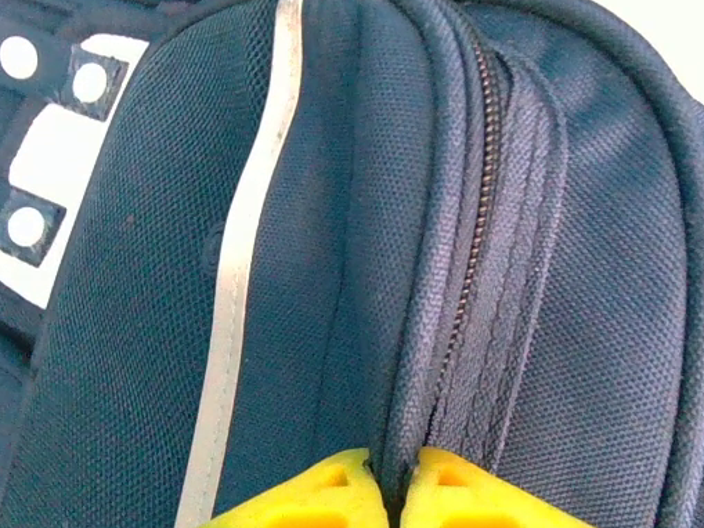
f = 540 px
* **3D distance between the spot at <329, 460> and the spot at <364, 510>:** 1.6 cm
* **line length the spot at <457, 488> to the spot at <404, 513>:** 1.0 cm
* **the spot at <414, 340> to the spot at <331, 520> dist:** 2.8 cm
